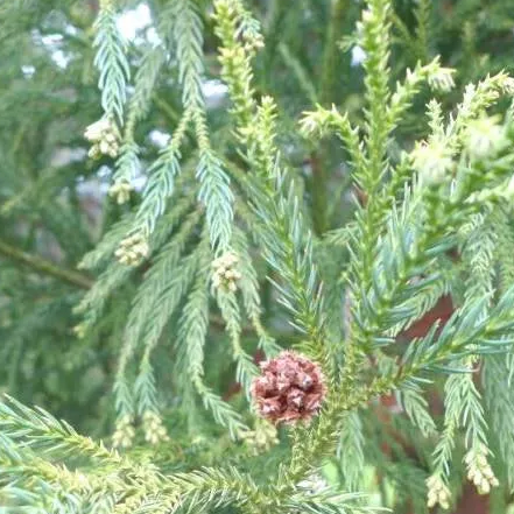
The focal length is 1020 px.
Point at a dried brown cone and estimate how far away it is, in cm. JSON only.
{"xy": [288, 388], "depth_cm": 26.0}
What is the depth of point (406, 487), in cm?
43.4
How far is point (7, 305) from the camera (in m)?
0.541
